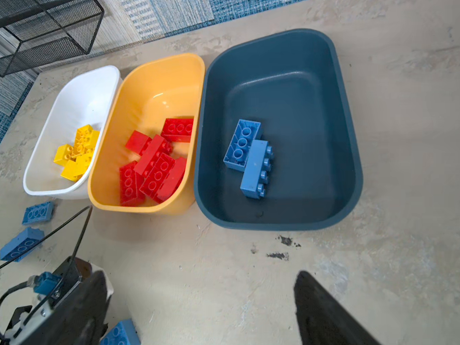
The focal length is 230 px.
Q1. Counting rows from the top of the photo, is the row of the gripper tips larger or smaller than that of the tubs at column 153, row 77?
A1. Larger.

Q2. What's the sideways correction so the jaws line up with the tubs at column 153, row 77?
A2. Left 0.088 metres.

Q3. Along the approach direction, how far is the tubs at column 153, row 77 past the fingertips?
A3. 0.372 metres.

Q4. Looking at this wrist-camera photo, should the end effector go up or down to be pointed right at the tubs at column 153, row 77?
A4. Up.

